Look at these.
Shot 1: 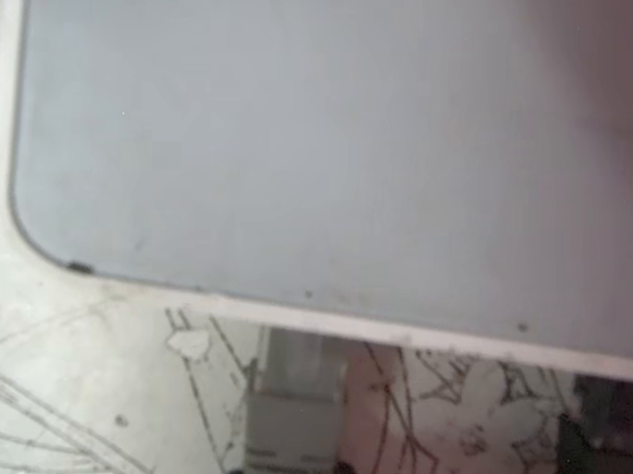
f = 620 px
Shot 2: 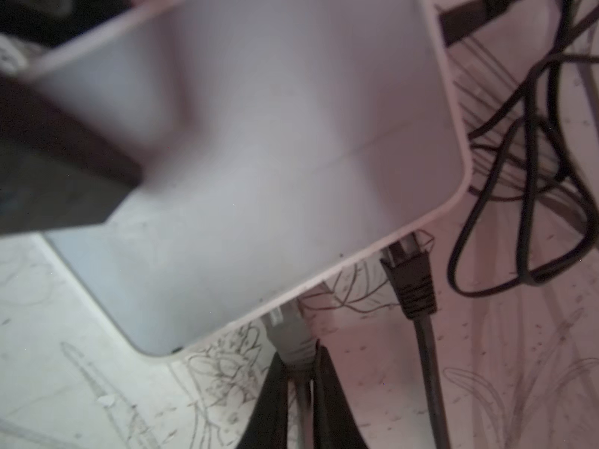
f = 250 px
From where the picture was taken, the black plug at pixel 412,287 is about 8.5 centimetres away.
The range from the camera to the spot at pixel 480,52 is 9.0 centimetres.
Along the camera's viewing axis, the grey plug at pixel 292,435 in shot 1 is 8.6 centimetres out.
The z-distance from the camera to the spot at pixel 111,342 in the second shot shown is 8.8 centimetres.
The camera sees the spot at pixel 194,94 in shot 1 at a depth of 6.6 centimetres.
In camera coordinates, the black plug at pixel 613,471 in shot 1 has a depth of 9.0 centimetres.
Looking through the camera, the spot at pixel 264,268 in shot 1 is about 7.1 centimetres away.
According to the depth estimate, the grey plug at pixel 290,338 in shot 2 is 8.4 centimetres from the camera.
